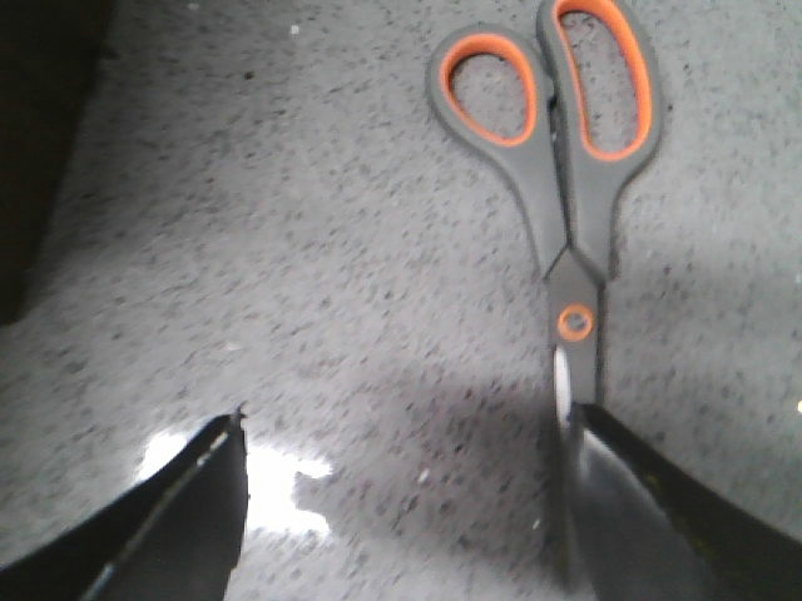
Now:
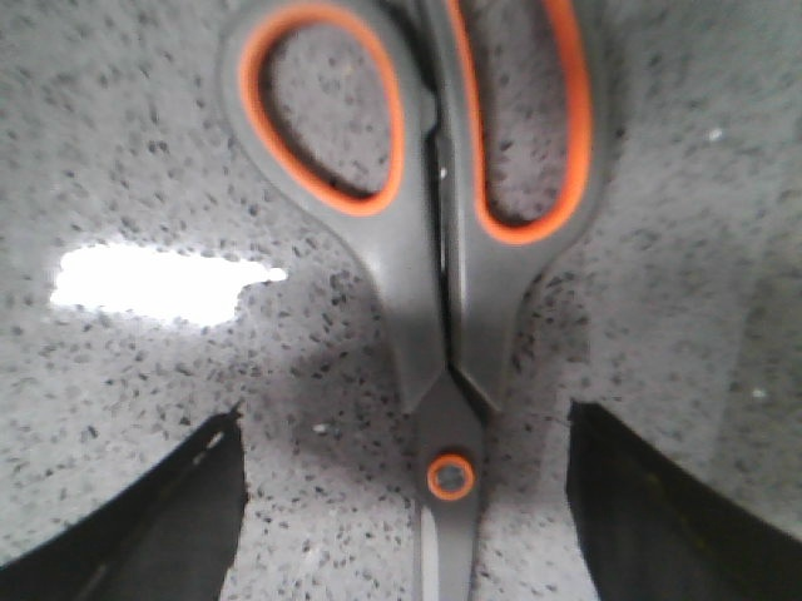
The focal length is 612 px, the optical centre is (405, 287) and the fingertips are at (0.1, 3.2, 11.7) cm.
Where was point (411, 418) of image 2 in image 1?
[545, 280]
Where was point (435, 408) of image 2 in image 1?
[561, 275]
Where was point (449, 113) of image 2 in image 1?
[561, 85]
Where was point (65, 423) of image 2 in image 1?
[312, 296]
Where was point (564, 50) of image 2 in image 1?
[628, 50]
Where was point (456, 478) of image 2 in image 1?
[580, 323]
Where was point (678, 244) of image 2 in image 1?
[720, 175]
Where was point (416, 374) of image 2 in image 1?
[547, 250]
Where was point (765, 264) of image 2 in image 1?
[784, 186]
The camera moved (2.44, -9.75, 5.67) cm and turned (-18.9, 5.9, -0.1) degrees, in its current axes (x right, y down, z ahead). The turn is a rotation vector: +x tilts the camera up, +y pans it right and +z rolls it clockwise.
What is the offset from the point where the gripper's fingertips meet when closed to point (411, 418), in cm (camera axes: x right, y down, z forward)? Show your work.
Match in image 1: (545, 280)
Lens distortion: small
Corrected for the turn = (545, 280) rotated by (18.9, -5.9, 0.1) degrees = (486, 72)
Parallax in y = 72 - 418 = -346 px
Pixels from centre = 72 - 287 = -215 px
Depth = (focal length * move down - pixels from centre * move ahead) / parallax = (612 * (-9.75) - (-215) * 5.67) / (-346) = (-5967 - (-1219.05)) / (-346) = -4747.95 / (-346) = 13.7 cm
Right of the camera = (x - centre x) * depth / focal length = (411 - 405) * 13.7 / 612 = 0.1 cm
Down from the camera = (y - centre y) * depth / focal length = (418 - 287) * 13.7 / 612 = 2.9 cm
From the fingertips = (right, down, depth) - fingertips = (0.1, 2.9, 13.7) - (0.1, 3.2, 11.7) = (0.0, -0.3, 2.0) cm
Is that point where the fingertips would close? no
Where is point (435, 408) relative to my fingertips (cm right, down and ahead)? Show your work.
Match in image 1: (561, 275)
Lens distortion: small
Corrected for the turn = (561, 275) rotated by (18.9, -5.9, 0.1) degrees = (503, 67)
Parallax in y = 67 - 408 = -341 px
Pixels from centre = 67 - 287 = -220 px
Depth = (focal length * move down - pixels from centre * move ahead) / parallax = (612 * (-9.75) - (-220) * 5.67) / (-341) = (-5967 - (-1247.4)) / (-341) = -4719.6 / (-341) = 13.8 cm
Right of the camera = (x - centre x) * depth / focal length = (435 - 405) * 13.8 / 612 = 0.7 cm
Down from the camera = (y - centre y) * depth / focal length = (408 - 287) * 13.8 / 612 = 2.7 cm
From the fingertips = (right, down, depth) - fingertips = (0.7, 2.7, 13.8) - (0.1, 3.2, 11.7) = (0.6, -0.5, 2.1) cm
Is that point where the fingertips would close? no
